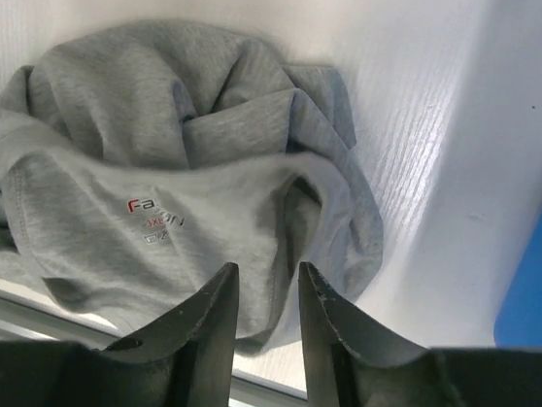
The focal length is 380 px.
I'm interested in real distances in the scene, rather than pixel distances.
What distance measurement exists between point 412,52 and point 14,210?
226 mm

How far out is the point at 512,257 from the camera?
0.231 meters

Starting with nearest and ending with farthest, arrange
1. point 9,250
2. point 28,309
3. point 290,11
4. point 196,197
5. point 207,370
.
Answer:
point 207,370, point 196,197, point 290,11, point 9,250, point 28,309

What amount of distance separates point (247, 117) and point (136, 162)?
0.057 meters

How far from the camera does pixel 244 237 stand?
0.190 metres

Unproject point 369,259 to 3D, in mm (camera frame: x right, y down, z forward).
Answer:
(58, 33, 221)

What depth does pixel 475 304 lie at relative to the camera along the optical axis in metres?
0.245

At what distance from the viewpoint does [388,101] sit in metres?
0.213

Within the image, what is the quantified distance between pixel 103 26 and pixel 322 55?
129 millimetres

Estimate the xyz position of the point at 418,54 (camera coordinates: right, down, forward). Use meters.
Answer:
(0.079, -0.079, 0.203)

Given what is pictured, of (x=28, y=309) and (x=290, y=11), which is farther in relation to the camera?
(x=28, y=309)

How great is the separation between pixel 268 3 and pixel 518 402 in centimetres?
21.7

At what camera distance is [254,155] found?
0.189 meters

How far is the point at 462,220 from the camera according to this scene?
8.98 inches

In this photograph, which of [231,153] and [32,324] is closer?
[231,153]

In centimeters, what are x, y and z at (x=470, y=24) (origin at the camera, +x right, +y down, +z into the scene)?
(10.3, -9.2, 19.5)

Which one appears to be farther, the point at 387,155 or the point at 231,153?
the point at 387,155

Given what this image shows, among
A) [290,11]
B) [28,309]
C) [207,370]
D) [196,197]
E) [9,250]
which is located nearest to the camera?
[207,370]

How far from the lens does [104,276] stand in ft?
0.621

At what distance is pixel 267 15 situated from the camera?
0.209m

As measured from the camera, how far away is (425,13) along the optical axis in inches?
7.75

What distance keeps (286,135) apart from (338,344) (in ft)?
0.408

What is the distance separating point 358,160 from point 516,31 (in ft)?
0.333
